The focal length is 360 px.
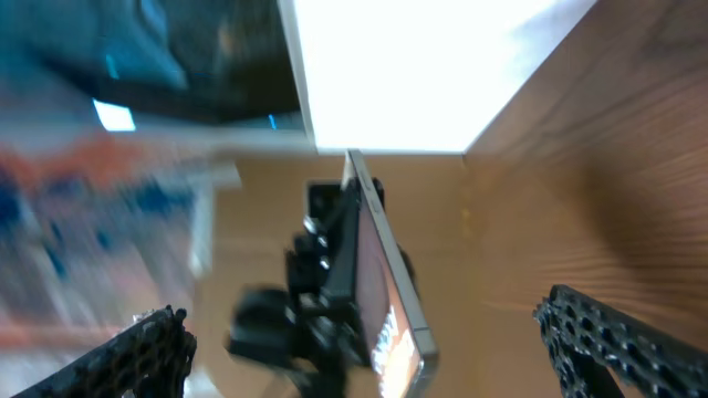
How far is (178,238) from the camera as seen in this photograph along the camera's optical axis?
0.792 metres

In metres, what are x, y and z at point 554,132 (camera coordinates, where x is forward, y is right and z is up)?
(0.491, 0.281, 0.090)

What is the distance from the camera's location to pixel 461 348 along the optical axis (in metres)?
0.750

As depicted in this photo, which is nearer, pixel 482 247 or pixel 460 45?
pixel 460 45

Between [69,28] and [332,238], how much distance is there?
56.1cm

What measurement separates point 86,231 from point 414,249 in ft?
2.387

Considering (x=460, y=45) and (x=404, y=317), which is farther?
(x=460, y=45)

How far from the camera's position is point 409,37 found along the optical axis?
48.7cm

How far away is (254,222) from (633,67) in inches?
27.47

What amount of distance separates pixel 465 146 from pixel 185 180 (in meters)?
0.649

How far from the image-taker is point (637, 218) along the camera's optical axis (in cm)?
35.0

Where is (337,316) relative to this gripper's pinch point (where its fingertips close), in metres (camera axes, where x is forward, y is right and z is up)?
(0.165, -0.009, -0.052)

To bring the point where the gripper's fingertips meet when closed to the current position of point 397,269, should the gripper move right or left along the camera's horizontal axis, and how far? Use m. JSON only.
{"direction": "right", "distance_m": 0.023}

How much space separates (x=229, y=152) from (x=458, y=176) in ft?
1.785

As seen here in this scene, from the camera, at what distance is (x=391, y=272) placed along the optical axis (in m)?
0.176

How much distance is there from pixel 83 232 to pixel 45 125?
0.935 feet

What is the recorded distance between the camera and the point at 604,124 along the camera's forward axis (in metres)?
0.396

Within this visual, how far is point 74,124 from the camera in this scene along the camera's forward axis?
834 mm

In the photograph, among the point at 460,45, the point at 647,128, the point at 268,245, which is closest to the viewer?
the point at 647,128

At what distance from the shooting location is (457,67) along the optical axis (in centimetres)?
54.5

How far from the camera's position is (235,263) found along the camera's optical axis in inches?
30.84

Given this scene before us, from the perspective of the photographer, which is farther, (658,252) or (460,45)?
(460,45)

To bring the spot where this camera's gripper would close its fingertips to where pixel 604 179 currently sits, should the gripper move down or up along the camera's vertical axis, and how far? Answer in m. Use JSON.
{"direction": "up", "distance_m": 0.055}

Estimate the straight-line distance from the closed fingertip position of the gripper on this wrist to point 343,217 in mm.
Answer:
150

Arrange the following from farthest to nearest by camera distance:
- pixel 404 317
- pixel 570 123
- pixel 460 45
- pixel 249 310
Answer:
pixel 460 45
pixel 570 123
pixel 249 310
pixel 404 317

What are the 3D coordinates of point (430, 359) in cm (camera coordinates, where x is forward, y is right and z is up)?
(14.8, 3.3, -6.7)

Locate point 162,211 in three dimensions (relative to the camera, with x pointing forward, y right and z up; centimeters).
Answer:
(80.5, -42.5, -3.2)
